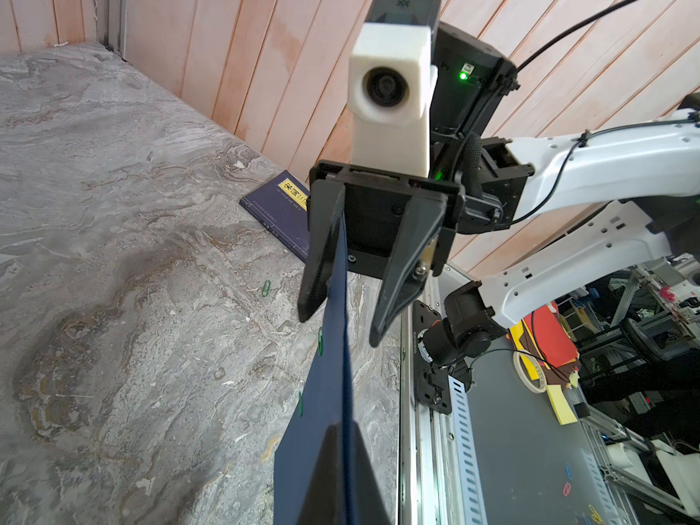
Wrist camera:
[request] 10 inches — is pixel x=583, y=416 closer than that to the camera? Yes or no?
[reply] No.
[request] What's the camera's distance to pixel x=496, y=435 in inches? Number only.
[reply] 19.6
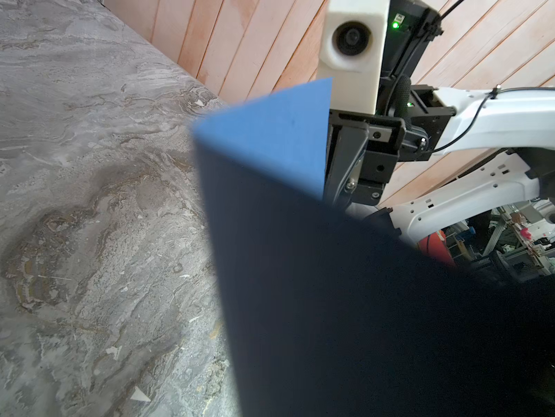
[request] 20 inches — is pixel x=501, y=182 closer than that to the camera? Yes or no?
[reply] Yes.
[request] What's the camera's distance to pixel x=222, y=396 in inches? Number only.
[reply] 10.5
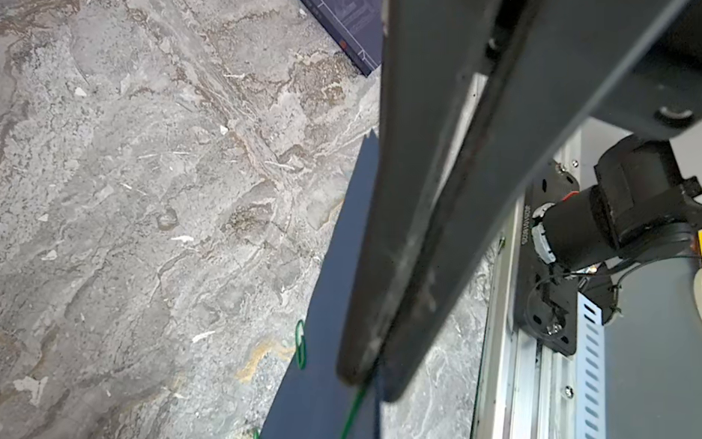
[request] 17 inches — is pixel x=152, y=371 closer than that to the camera? Yes or no?
[reply] Yes.
[request] What's the camera's distance to pixel x=682, y=338 in inches? Number only.
[reply] 22.1
